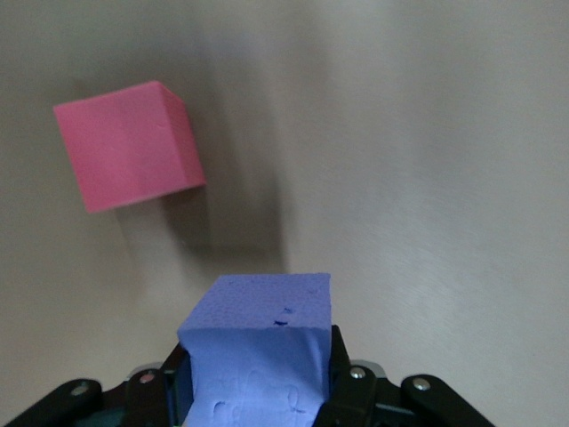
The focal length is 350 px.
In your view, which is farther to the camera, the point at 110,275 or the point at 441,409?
the point at 110,275

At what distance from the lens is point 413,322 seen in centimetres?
25.7

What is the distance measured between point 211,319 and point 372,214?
0.15 metres

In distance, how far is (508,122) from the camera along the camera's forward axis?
232mm

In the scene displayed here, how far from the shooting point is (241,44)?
237 mm

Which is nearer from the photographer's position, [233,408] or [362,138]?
[233,408]

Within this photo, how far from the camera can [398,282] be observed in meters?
0.25

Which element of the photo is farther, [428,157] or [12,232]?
[12,232]

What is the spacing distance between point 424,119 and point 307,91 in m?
0.08

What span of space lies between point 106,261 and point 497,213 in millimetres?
293

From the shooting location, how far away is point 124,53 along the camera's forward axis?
24.3 cm

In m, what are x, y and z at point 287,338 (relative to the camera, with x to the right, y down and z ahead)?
(0.000, 0.045, 0.124)

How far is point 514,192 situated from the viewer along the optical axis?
23.9 centimetres

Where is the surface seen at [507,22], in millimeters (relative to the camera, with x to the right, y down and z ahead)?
(145, -126, 223)

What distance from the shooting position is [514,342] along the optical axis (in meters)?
0.26

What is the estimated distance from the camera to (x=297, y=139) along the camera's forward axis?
0.24 meters

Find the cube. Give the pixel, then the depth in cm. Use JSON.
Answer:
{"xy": [259, 342], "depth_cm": 12.5}

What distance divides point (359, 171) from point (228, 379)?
0.17m
